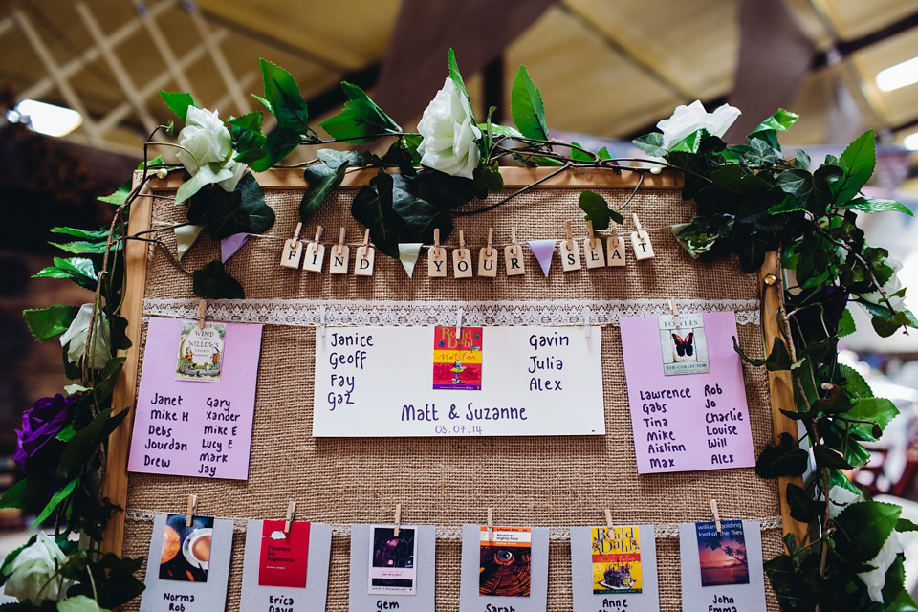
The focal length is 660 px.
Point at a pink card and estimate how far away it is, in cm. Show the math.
Location: (686, 394)
Endpoints: (668, 316), (703, 469)
Size in the image = √((703 − 668)² + (469 − 316)²) = 157 px
Actual size ≈ 14.6 cm
Distance from the camera = focal length × actual size ÷ size in the image = 660 × 14.6 ÷ 157 = 61.4 cm
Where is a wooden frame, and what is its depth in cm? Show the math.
Location: (355, 182)
Endpoints: (130, 330), (775, 287)
Size in the image = √((775 − 130)² + (330 − 287)²) = 646 px
Actual size ≈ 62.3 cm
Distance from the camera = focal length × actual size ÷ size in the image = 660 × 62.3 ÷ 646 = 63.7 cm
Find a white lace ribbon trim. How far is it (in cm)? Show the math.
Location: (440, 532)
Endpoints: (124, 513), (775, 527)
Size in the image = √((775 − 124)² + (527 − 513)²) = 651 px
Actual size ≈ 59.1 cm
Distance from the camera = focal length × actual size ÷ size in the image = 660 × 59.1 ÷ 651 = 59.9 cm
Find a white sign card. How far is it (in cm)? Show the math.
Location: (456, 381)
Endpoints: (316, 383), (600, 381)
Size in the image = √((600 − 316)² + (383 − 381)²) = 284 px
Actual size ≈ 26.5 cm
Distance from the camera = focal length × actual size ÷ size in the image = 660 × 26.5 ÷ 284 = 61.6 cm
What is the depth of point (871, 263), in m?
0.60
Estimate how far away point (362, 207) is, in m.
0.61
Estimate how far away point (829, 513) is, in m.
0.58
